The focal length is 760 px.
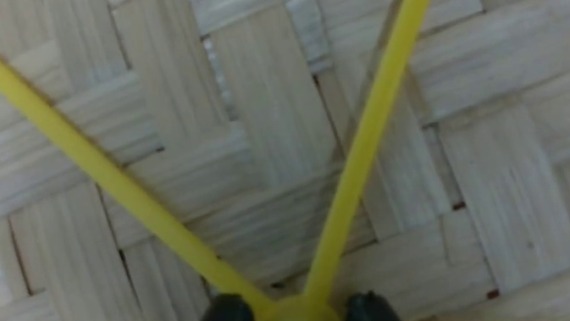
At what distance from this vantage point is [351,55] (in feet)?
0.421

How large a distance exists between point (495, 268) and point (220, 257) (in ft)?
0.147

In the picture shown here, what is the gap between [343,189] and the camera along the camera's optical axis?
0.126m

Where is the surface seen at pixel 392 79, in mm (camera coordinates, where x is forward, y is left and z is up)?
(126, -18, 13)

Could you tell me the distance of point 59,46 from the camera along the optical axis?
0.451 ft

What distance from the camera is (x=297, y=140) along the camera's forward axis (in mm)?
128

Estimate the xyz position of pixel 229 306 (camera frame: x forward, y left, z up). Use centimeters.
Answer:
(10.9, 0.8, -2.1)

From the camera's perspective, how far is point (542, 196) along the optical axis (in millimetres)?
122

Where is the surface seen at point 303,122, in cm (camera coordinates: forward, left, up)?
(12.8, -0.3, 0.6)

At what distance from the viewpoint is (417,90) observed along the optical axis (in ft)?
0.414

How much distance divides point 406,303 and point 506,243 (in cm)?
1.9

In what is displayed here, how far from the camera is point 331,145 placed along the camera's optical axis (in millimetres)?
127

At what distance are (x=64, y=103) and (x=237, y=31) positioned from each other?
0.034 metres

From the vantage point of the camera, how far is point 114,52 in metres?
0.135

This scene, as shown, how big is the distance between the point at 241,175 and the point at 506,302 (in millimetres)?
48

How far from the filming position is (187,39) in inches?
5.23

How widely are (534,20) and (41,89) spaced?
85mm
